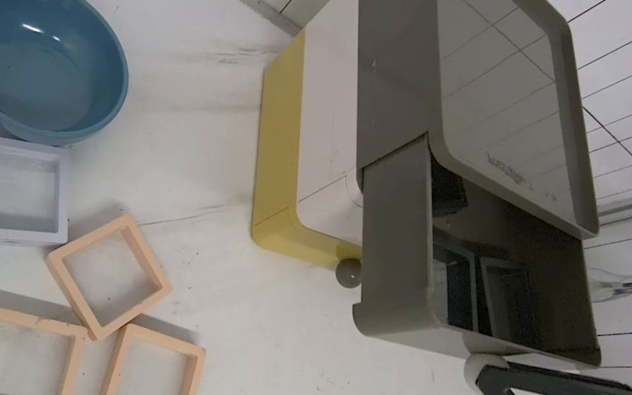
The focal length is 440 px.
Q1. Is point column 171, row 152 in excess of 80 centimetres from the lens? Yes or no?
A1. no

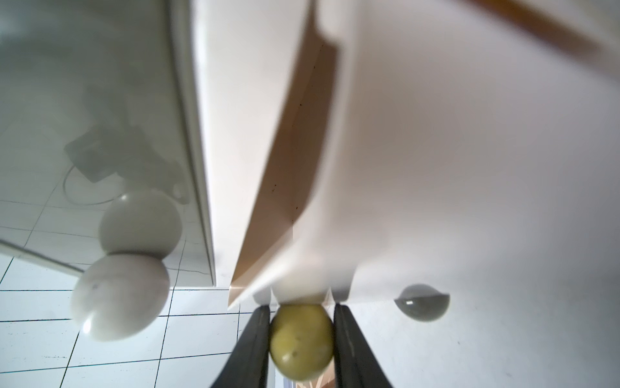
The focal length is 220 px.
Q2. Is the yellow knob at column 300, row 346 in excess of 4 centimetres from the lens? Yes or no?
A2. yes

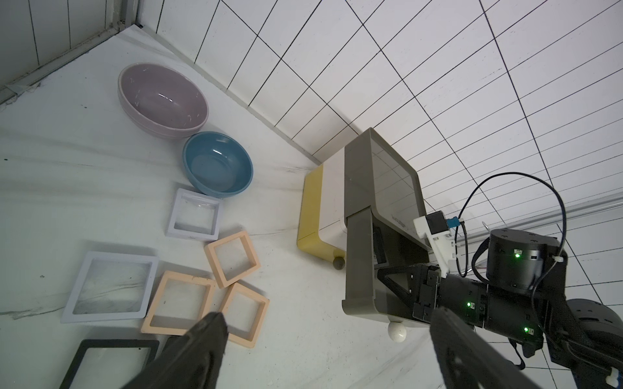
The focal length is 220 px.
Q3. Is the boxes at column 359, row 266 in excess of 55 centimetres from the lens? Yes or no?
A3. no

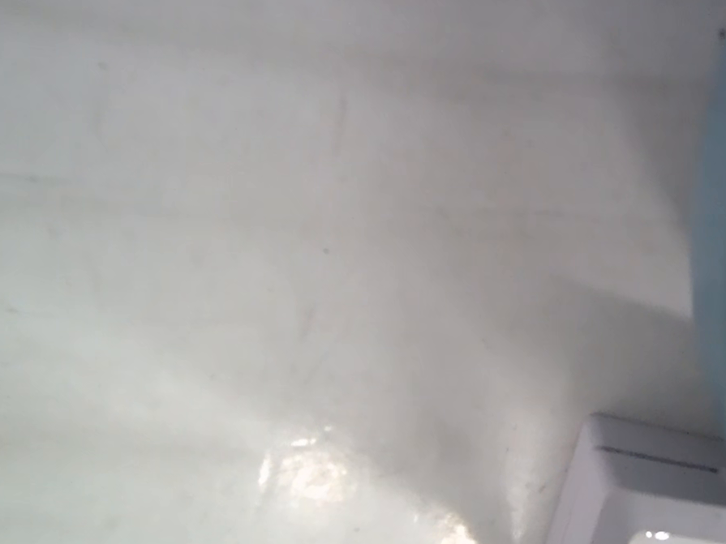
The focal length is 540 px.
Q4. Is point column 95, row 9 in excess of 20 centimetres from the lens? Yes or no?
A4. no

